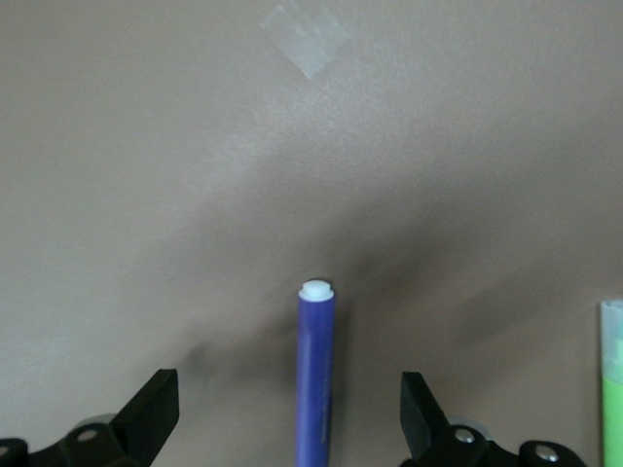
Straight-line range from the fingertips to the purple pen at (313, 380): 0.010 m.
